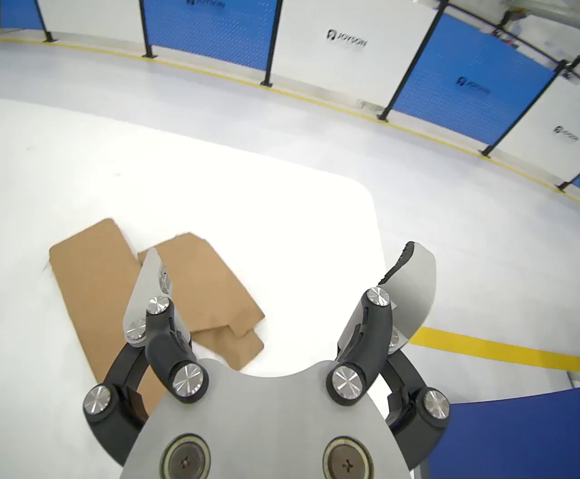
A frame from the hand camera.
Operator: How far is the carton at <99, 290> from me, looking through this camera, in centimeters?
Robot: 24.2cm
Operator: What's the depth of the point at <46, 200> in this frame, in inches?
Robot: 12.3in
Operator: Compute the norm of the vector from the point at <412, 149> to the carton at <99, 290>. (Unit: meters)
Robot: 2.462m
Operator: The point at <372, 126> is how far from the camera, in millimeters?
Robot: 2183mm
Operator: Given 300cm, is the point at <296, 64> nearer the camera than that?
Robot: yep
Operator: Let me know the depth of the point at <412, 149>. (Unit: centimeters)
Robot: 200.8cm
